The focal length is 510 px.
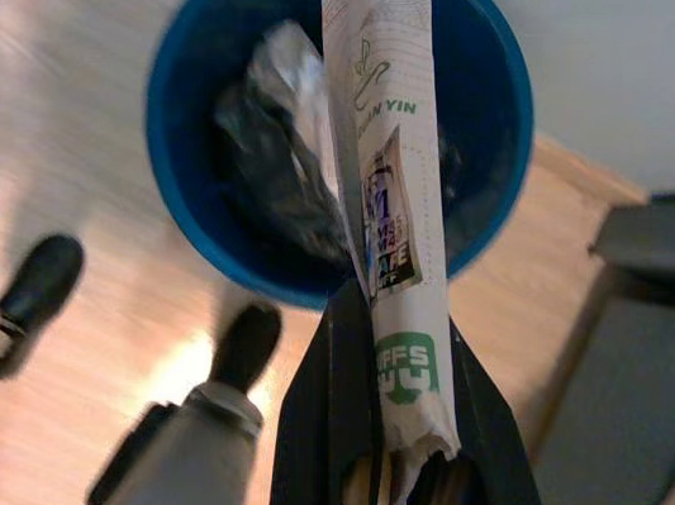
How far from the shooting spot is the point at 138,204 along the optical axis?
0.614 metres

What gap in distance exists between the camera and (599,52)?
0.427 m

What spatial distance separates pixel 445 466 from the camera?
0.067m

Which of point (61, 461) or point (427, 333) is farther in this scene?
point (61, 461)

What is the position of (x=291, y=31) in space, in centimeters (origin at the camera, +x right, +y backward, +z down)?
(-4.3, -47.3, -20.8)

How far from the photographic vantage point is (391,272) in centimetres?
7.3

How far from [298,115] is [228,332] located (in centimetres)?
30.3

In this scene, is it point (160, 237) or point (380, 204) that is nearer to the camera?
point (380, 204)

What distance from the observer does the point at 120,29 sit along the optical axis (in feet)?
1.983

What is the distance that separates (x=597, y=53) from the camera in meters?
0.429

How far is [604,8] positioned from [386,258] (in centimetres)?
40.3

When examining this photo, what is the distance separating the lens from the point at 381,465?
69 mm

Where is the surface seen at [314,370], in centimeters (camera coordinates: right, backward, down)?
(-0.3, -7.7, 1.7)

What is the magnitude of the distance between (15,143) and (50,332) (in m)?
0.226

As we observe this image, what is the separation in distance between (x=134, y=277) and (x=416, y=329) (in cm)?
60.5

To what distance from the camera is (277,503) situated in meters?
0.063

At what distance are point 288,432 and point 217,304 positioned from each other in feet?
1.910

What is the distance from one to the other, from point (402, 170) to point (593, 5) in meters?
0.391

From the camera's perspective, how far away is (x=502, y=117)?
436mm

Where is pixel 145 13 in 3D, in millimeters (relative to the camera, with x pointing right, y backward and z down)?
(-235, -608, -292)

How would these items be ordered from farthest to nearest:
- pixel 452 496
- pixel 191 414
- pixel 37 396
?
pixel 37 396 → pixel 191 414 → pixel 452 496

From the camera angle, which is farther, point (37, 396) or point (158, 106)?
point (37, 396)

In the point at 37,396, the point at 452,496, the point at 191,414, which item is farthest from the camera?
the point at 37,396
